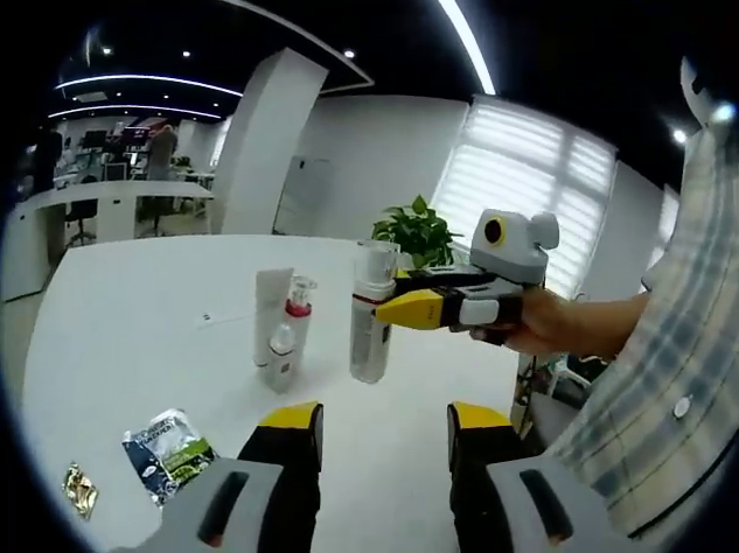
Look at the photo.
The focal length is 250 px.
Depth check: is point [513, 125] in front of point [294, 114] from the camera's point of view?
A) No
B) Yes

B) Yes

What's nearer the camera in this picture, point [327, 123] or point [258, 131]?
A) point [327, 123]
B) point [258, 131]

B) point [258, 131]

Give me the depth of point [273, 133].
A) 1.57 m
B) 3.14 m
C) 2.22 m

C) 2.22 m

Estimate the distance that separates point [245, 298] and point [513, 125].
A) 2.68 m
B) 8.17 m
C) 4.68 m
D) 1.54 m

A) 2.68 m

